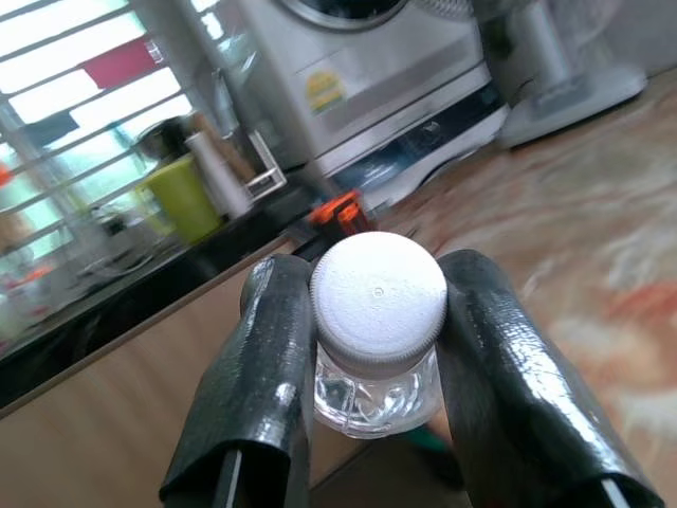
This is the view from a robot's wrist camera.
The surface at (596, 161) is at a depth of 52.6 cm.
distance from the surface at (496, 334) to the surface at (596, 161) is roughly 55.9 cm
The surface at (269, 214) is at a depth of 101.8 cm.
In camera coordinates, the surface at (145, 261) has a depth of 114.5 cm.
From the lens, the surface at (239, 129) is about 107.2 cm away.
